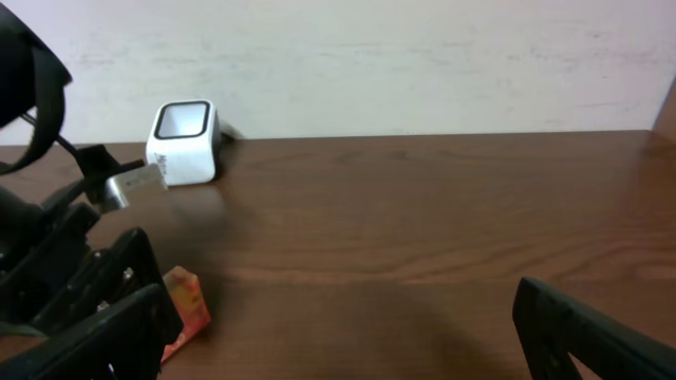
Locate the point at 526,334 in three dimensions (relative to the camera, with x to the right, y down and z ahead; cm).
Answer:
(5.1, 3.9, 9.0)

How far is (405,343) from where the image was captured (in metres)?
0.256

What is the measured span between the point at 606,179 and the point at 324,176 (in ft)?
1.211

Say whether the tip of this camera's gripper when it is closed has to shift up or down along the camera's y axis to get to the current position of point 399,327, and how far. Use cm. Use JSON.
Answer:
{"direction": "down", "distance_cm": 7.4}

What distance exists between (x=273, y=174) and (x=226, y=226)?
0.122 metres

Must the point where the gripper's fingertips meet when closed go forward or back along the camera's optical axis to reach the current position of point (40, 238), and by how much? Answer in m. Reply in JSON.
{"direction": "forward", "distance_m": 0.093}

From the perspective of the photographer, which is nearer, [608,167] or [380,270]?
[380,270]

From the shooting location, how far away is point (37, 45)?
18.0 centimetres

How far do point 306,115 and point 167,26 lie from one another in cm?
24.4

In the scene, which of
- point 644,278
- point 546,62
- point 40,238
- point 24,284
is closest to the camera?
point 24,284

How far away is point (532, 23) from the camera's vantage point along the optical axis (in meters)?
0.495

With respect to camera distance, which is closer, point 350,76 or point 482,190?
point 482,190

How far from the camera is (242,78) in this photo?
1.778ft

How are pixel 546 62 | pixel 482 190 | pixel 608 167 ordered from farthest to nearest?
pixel 546 62
pixel 608 167
pixel 482 190

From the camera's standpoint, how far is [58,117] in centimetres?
18.8

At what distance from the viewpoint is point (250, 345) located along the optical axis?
26.1 cm

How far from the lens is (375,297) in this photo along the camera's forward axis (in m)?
0.296

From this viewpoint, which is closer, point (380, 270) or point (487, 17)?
point (380, 270)

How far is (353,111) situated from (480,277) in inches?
13.60

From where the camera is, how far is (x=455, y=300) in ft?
0.947

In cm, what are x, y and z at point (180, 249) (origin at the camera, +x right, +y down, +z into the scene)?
(-16.2, 6.4, 35.8)

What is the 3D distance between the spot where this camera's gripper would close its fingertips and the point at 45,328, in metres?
0.149

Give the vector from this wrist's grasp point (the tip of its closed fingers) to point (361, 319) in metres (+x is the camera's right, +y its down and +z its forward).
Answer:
(0.022, 0.071, 0.182)

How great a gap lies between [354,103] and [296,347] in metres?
0.402

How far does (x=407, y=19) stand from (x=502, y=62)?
0.163 metres

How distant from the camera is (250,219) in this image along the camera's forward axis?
40.1 cm

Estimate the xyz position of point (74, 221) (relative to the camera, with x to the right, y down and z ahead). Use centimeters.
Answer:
(-14.6, 1.8, 19.1)
